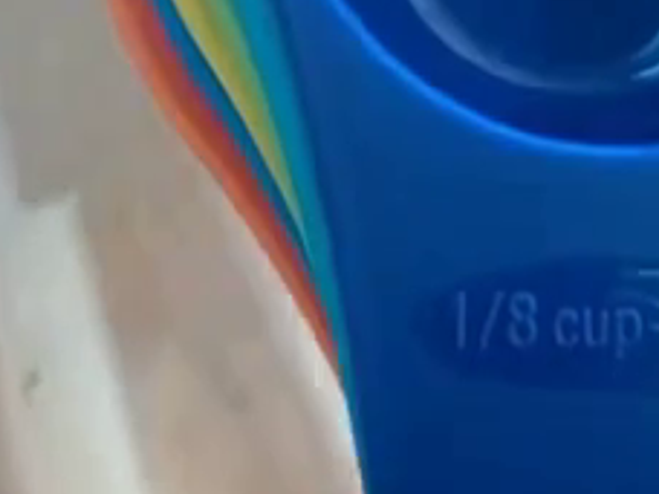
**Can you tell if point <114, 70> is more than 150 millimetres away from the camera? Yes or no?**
Yes.

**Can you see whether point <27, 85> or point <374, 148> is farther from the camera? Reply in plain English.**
That's point <27, 85>.

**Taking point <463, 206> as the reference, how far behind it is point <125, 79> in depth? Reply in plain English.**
180 millimetres behind.

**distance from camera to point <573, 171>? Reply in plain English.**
The camera is 62 millimetres from point <573, 171>.

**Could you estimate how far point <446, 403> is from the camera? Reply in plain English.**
That's 65 millimetres.

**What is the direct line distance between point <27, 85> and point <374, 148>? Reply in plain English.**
I'd say 200 millimetres.

